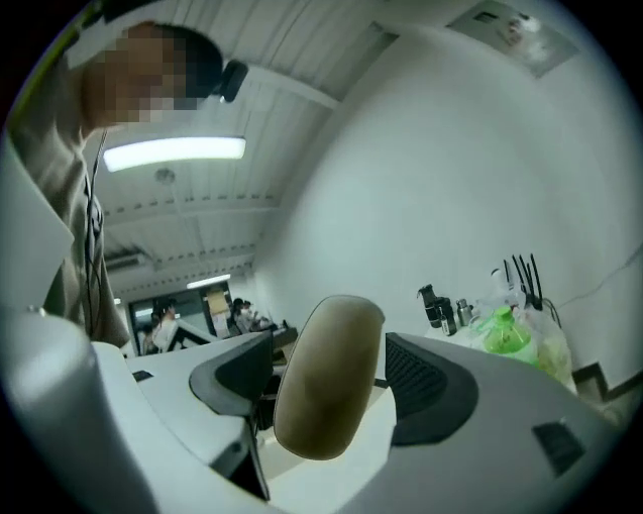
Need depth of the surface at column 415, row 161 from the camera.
78.8 cm
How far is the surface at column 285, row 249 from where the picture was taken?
242.8 cm
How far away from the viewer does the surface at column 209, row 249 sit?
298.1 cm
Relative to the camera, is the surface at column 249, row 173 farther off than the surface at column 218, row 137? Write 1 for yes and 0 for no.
1
